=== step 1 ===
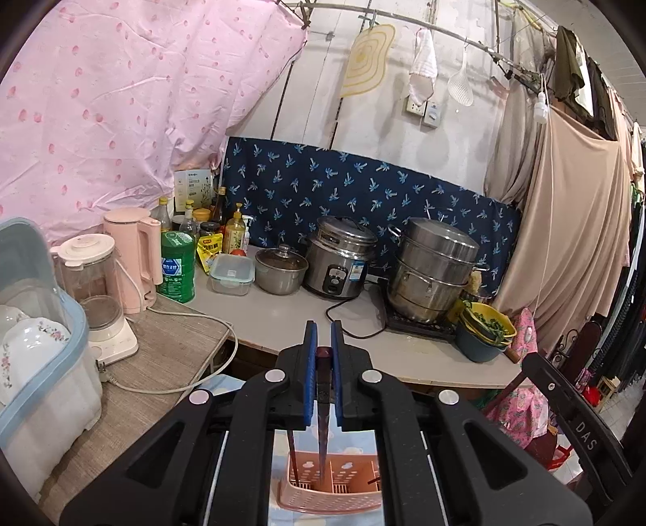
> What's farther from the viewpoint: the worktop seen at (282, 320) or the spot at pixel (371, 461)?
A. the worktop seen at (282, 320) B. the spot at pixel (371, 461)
A. the worktop seen at (282, 320)
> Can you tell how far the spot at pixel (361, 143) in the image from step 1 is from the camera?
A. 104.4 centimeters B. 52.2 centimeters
A. 104.4 centimeters
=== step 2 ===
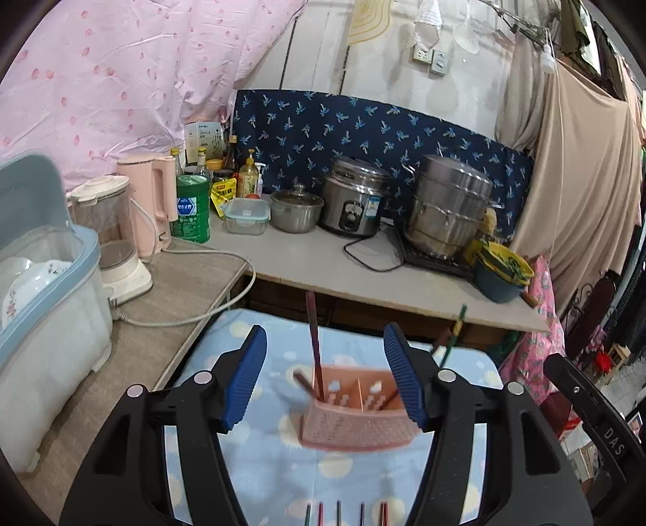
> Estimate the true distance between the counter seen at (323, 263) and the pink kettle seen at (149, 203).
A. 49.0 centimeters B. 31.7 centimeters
A. 49.0 centimeters
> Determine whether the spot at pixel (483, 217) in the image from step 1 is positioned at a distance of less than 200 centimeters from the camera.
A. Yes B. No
A. Yes
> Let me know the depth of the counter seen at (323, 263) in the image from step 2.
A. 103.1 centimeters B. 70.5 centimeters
B. 70.5 centimeters
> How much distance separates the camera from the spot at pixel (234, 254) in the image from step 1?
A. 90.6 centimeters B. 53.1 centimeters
A. 90.6 centimeters
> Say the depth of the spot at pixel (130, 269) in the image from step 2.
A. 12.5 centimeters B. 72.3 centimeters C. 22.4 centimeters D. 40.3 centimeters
D. 40.3 centimeters
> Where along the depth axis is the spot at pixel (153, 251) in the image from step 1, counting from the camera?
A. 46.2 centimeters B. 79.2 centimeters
A. 46.2 centimeters
